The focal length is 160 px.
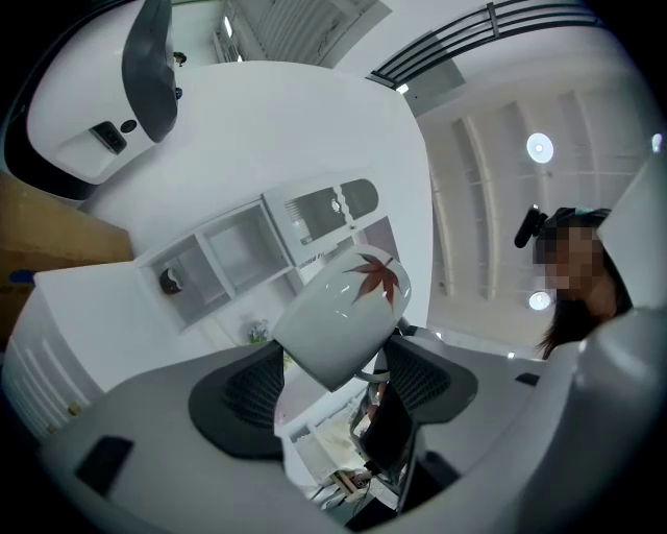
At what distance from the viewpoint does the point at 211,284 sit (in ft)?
2.107

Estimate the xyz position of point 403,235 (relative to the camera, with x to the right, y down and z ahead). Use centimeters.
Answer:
(69.1, -29.9, 148.0)

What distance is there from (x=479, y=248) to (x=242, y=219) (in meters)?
5.844

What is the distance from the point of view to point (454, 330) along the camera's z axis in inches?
207.06

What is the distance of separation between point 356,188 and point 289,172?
0.416 meters

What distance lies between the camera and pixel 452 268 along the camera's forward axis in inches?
188.33

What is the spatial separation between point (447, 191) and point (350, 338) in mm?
5425

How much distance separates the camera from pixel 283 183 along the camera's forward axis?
823 millimetres

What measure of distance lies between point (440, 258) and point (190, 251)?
6.182 m

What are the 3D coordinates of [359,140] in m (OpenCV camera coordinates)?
(0.207, -1.058, 1.119)

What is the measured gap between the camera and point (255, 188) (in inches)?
29.11

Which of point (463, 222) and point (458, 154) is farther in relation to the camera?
point (463, 222)

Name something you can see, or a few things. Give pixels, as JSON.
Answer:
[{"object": "red maple leaf", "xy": [373, 272]}]

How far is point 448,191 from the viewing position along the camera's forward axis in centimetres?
375.8

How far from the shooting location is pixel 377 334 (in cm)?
8.7

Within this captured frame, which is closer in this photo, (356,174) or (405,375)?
(405,375)

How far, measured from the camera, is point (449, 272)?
192.64 inches

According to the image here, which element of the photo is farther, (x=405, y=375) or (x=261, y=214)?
(x=261, y=214)
